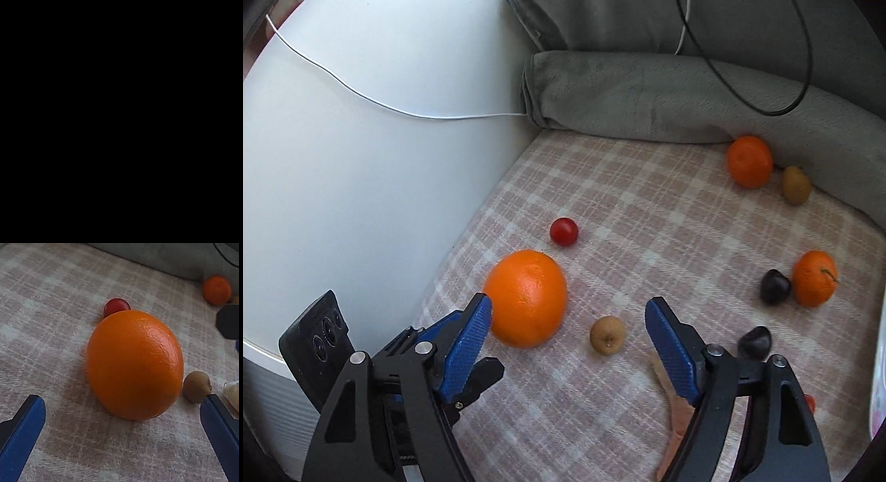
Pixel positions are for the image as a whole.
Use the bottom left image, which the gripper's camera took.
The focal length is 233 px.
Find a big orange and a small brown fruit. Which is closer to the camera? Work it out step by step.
Big orange: pixel (135, 364), depth ≈ 12.7 cm
Small brown fruit: pixel (196, 386), depth ≈ 18.1 cm
Comparison: 12.7 < 18.1
Closer to the camera: big orange
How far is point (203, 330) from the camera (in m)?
0.265
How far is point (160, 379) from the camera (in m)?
0.129
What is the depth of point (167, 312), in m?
0.261
